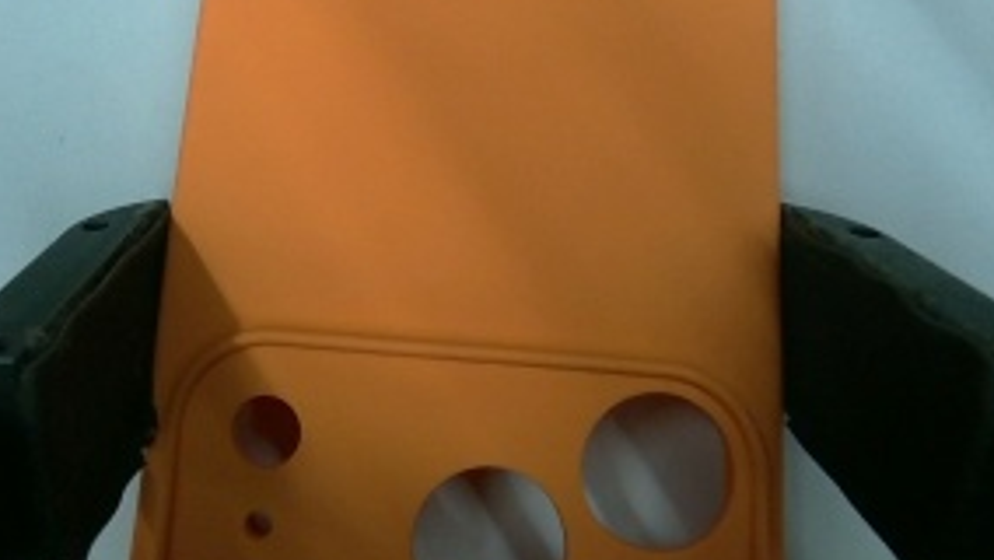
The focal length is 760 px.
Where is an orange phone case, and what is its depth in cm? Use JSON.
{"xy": [467, 351], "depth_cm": 7.9}
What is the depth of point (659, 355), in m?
0.079
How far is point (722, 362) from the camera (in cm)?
7.9
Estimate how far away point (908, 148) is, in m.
0.106
